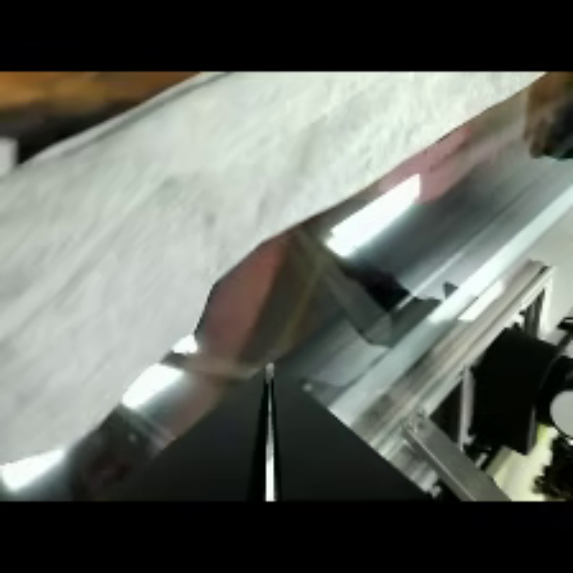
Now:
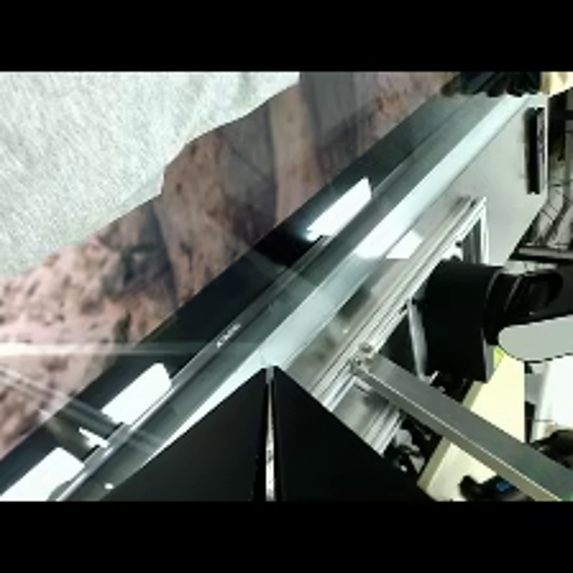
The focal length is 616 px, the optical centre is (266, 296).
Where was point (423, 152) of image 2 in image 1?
[508, 219]
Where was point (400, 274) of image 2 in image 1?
[462, 336]
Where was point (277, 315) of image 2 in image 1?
[347, 376]
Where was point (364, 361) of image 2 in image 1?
[416, 426]
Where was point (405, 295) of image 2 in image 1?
[464, 360]
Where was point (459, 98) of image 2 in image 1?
[553, 165]
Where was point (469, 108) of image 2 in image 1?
[560, 175]
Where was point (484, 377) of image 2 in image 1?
[525, 449]
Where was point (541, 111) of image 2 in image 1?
out of view
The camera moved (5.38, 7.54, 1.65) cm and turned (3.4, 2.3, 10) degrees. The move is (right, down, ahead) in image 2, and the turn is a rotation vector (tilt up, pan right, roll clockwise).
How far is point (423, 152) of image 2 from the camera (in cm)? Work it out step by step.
Match in image 1: (508, 219)
Lens distortion: small
With the camera's turn undone = (508, 219) rotated by (-3.4, -2.3, -10) degrees = (465, 219)
Parallax in y = 219 − 152 = 67 px
Pixels from centre = 219 − 296 = -77 px
Depth = (focal length × move down − pixels from centre × move ahead) ÷ parallax = (616 × 7.54 − (-77) × 1.65) ÷ 67 = (4644.64 − (-127.05)) ÷ 67 = 4771.69 ÷ 67 = 71.2 cm
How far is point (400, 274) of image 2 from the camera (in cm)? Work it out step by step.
Match in image 1: (462, 336)
Lens distortion: small
With the camera's turn undone = (462, 336) rotated by (-3.4, -2.3, -10) degrees = (443, 340)
Parallax in y = 340 − 274 = 66 px
Pixels from centre = 340 − 296 = 44 px
Depth = (focal length × move down − pixels from centre × move ahead) ÷ parallax = (616 × 7.54 − 44 × 1.65) ÷ 66 = (4644.64 − 72.6) ÷ 66 = 4572.04 ÷ 66 = 69.3 cm
